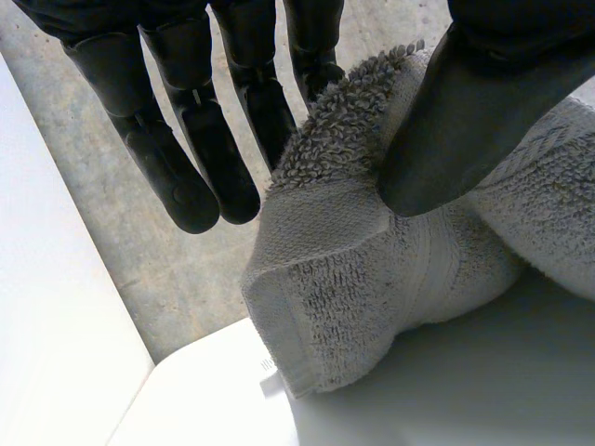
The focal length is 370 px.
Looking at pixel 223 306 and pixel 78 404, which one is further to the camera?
pixel 223 306

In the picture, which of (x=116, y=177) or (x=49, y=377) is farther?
(x=116, y=177)

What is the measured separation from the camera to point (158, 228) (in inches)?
23.80

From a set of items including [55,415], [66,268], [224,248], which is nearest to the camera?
[55,415]

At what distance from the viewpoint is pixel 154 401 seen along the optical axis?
0.49 m

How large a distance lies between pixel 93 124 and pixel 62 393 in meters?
0.40

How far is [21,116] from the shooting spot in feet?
1.76

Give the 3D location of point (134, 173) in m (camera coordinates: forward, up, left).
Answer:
(0.596, 0.087, 0.269)

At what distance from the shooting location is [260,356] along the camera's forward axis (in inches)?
20.49

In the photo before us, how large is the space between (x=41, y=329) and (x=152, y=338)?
8.87 inches

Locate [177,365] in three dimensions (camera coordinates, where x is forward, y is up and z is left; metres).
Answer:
(0.571, -0.220, 0.191)

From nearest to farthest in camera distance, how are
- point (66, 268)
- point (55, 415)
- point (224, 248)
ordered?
point (55, 415) → point (66, 268) → point (224, 248)

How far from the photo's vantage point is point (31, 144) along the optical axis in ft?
1.73

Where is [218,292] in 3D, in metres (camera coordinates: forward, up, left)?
(0.623, -0.113, 0.135)

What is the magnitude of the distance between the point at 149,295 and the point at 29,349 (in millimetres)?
234

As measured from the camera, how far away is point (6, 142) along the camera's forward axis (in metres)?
0.48

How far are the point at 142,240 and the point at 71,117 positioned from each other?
22.5 cm

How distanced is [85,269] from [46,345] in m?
0.15

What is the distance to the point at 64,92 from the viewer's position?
575mm

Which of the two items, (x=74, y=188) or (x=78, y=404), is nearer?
(x=78, y=404)

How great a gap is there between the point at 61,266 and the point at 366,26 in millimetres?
610

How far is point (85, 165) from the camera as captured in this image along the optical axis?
0.58 m

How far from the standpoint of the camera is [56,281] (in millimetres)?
457
